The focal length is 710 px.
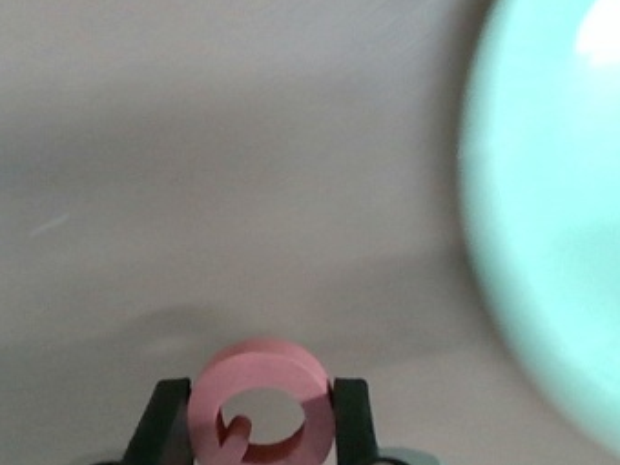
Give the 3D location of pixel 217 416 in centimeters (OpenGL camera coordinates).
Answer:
(-2.0, -3.9, -15.4)

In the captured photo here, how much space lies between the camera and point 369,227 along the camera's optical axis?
0.209 meters

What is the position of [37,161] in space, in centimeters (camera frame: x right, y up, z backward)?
(-7.9, 2.1, -20.2)

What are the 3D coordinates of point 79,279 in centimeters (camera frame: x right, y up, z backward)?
(-6.8, -1.4, -21.0)

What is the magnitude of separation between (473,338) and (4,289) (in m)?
0.140

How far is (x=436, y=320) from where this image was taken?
0.709 ft

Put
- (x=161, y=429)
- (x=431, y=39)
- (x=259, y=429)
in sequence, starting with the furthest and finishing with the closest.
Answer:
(x=259, y=429) → (x=431, y=39) → (x=161, y=429)

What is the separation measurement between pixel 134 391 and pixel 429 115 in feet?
0.395

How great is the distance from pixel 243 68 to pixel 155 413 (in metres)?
0.099

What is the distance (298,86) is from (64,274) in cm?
8.8

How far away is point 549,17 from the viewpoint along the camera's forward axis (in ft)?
0.602

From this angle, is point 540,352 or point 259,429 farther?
point 259,429

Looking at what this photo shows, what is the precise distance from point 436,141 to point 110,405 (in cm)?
12.6

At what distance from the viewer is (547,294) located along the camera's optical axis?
20.0 centimetres

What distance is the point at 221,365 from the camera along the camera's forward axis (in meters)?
0.151

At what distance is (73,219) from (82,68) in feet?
0.144

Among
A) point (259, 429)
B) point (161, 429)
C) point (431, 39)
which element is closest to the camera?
point (161, 429)

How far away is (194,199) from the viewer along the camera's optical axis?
206 millimetres

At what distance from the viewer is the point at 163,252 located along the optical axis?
0.685 feet

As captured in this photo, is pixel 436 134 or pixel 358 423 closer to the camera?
pixel 358 423

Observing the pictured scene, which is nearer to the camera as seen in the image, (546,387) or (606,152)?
(606,152)

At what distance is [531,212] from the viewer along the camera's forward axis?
19.5 centimetres

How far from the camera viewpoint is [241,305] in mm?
213
